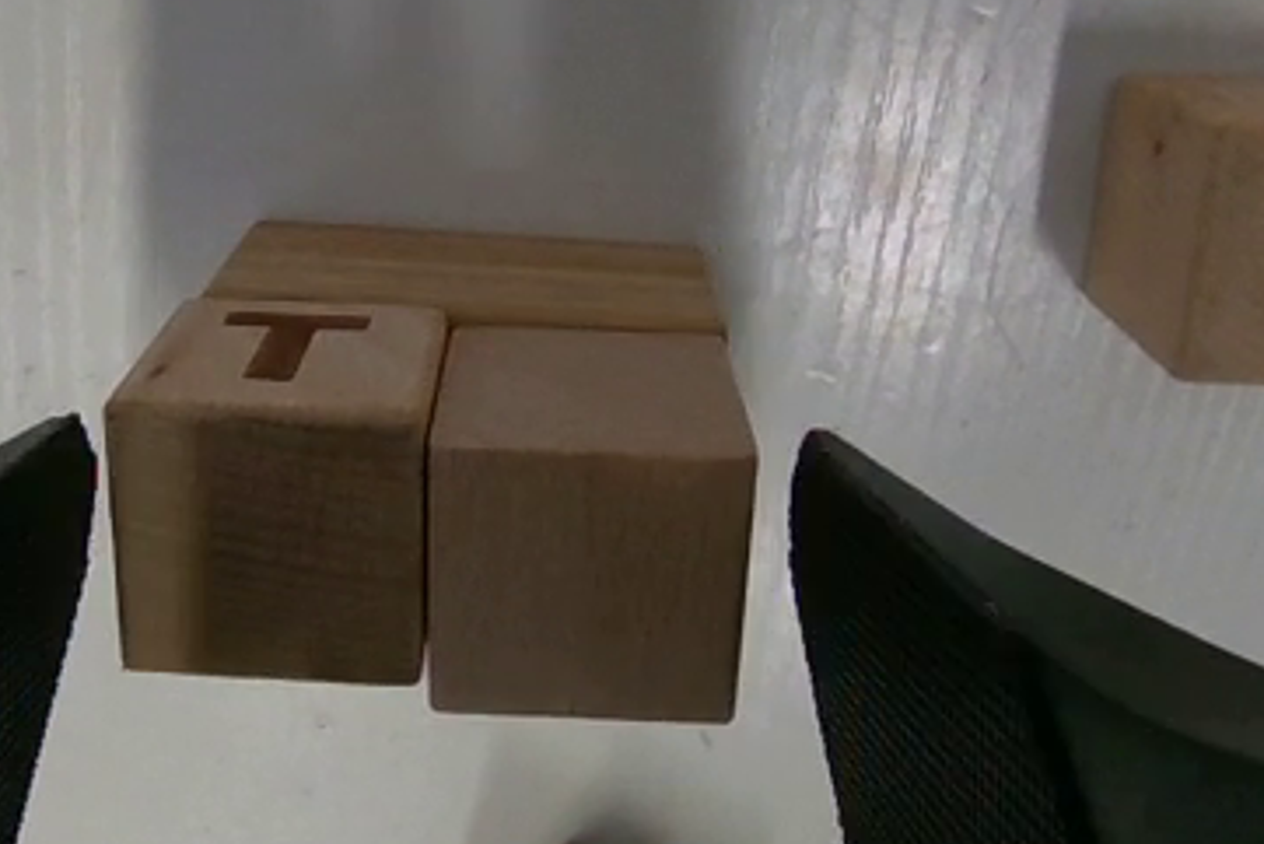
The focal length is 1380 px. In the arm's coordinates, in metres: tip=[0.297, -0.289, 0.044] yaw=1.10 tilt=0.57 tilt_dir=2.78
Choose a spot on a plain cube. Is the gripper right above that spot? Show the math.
Plain cube: pixel (582, 520)
Going straight down, the gripper lands at: (434, 451)
Offset right in the image ≈ 0.017 m
Offset up in the image ≈ 0.005 m (as if seen from straight overhead; perspective puts the point's pixel below the landing spot)
Image right, in the arm's axes = (cos(yaw), sin(yaw)) = (cos(1.10), sin(1.10)) = (0.454, 0.891)
Image up, in the arm's axes = (-sin(yaw), cos(yaw)) = (-0.891, 0.454)
Move = offset right × image right + offset up × image up = 0.017 × (0.454, 0.891) + 0.005 × (-0.891, 0.454) = (0.003, 0.017) m
New position = tip + move = (0.297, -0.289) + (0.003, 0.017) = (0.300, -0.272) m
Length of the move = √(0.003² + 0.017²) = 0.017 m
Lined up (within 0.02 m)? 0.017 < 0.02, so yes
